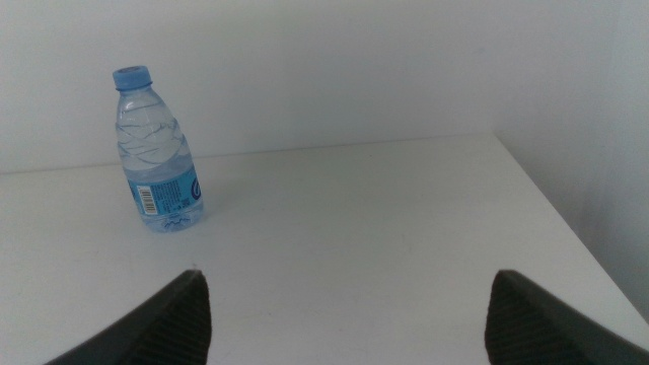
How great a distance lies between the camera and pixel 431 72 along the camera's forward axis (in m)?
0.592

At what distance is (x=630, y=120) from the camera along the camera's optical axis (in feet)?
1.802

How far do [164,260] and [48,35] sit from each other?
346mm

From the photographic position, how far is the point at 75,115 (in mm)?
622

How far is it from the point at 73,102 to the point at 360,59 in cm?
38.4

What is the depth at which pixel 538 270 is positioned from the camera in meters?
0.374

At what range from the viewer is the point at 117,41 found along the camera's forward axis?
1.883 ft

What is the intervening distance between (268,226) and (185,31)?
27.5 centimetres

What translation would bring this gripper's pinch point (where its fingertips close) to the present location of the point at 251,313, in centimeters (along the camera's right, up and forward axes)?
(-5.9, -6.9, 24.1)

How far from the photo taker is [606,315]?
0.323m

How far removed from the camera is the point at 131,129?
1.427 ft

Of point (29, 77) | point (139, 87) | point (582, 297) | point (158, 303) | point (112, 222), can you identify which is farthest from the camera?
point (29, 77)

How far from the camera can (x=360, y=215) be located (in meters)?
0.475

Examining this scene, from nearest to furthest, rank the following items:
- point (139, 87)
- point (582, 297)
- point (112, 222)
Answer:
point (582, 297)
point (139, 87)
point (112, 222)

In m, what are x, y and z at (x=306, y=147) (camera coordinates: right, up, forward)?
(-0.016, 0.053, 0.645)

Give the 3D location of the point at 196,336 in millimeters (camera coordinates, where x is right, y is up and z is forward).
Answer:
(-29, -36, 108)

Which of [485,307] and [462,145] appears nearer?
[485,307]

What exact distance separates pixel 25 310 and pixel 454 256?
37.0cm

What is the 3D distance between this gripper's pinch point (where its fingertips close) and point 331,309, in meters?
0.246

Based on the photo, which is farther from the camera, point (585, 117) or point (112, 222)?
point (585, 117)

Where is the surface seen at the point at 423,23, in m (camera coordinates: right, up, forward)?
(0.129, 0.197, 0.563)

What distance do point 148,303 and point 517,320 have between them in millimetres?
80

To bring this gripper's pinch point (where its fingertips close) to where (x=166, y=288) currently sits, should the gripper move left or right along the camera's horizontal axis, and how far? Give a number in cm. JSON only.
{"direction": "left", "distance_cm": 4.2}

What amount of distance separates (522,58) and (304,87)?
0.915 feet

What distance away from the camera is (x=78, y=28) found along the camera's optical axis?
56.7 centimetres

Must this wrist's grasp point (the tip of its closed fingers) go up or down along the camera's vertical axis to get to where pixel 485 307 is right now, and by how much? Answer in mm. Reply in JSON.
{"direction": "down", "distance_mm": 60}

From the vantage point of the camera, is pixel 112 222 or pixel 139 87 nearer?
pixel 139 87
